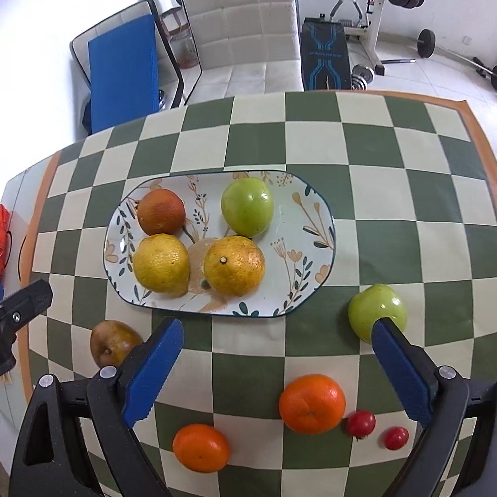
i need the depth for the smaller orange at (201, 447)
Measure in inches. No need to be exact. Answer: approx. 7 inches
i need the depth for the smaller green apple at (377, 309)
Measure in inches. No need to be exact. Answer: approx. 8 inches
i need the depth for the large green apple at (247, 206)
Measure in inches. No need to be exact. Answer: approx. 9 inches
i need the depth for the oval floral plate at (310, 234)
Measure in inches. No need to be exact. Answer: approx. 10 inches
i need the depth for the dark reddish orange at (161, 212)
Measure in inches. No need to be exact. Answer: approx. 9 inches
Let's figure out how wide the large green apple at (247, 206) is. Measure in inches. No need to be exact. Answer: approx. 2 inches
